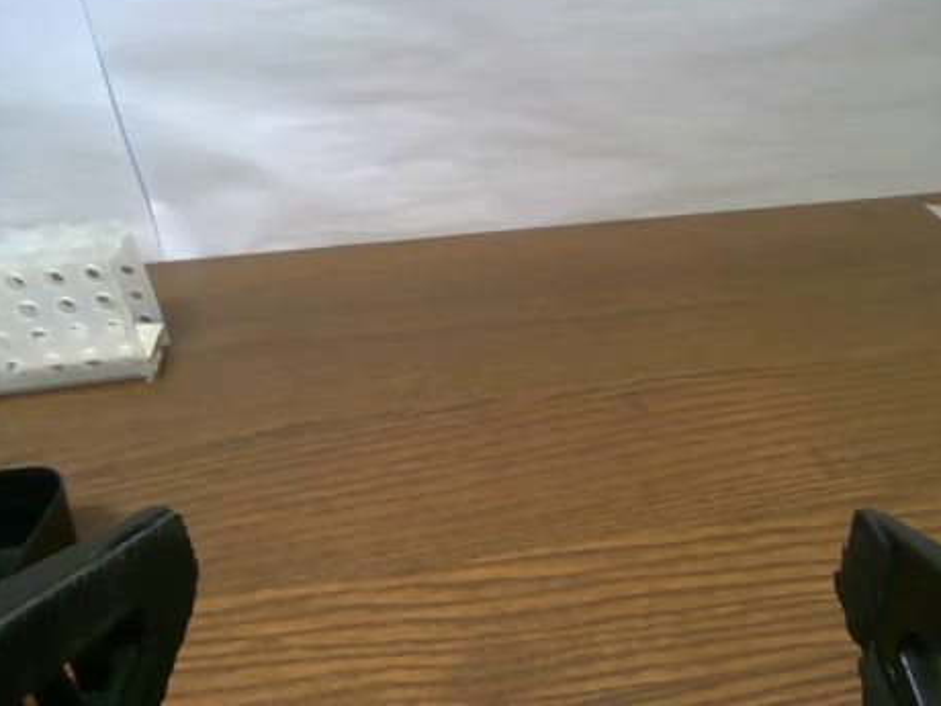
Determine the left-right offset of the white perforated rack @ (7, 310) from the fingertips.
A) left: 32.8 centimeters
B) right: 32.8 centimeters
A

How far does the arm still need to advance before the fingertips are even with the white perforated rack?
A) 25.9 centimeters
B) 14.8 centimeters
A

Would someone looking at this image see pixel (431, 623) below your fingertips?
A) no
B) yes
B

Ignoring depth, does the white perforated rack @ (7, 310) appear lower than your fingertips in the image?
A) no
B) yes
A

